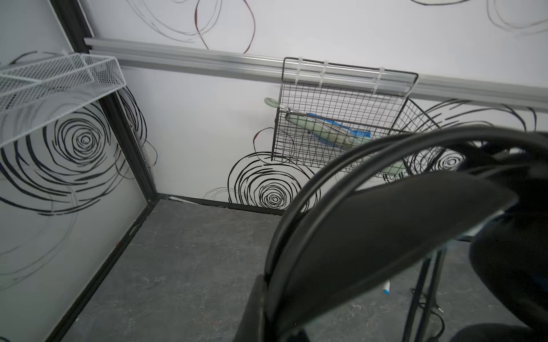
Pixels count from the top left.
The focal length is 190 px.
How far is pixel (93, 176) from me, looking through this camera? -> Seen from the camera, pixel (93, 176) lies at a depth of 18.8 inches.
How far is pixel (277, 80) from me, looking through this camera? -> Seen from the camera, pixel (277, 80) lies at a depth of 16.9 inches.
How far is pixel (103, 147) from me, looking through this camera? -> Seen from the camera, pixel (103, 147) lies at a depth of 19.5 inches.
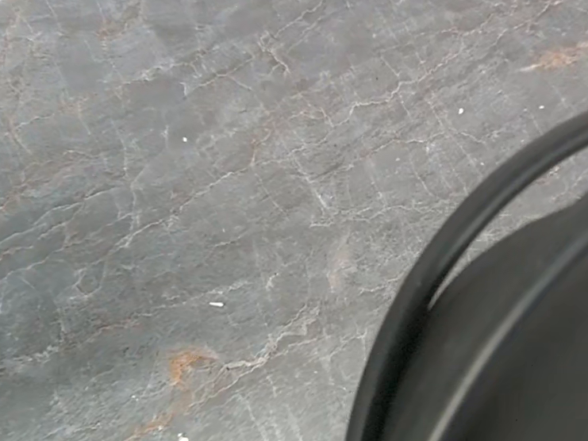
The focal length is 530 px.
How far is pixel (101, 198) from me, looking through this camera? -> Seen from the camera, pixel (101, 198) lies at a depth of 9.6 inches.
How far is pixel (342, 149) from me, looking through this camera? -> Seen from the camera, pixel (342, 149) lies at a depth of 10.1 inches.
How far is pixel (44, 285) from me, looking through this camera? -> Seen from the camera, pixel (44, 285) lies at a depth of 9.3 inches.
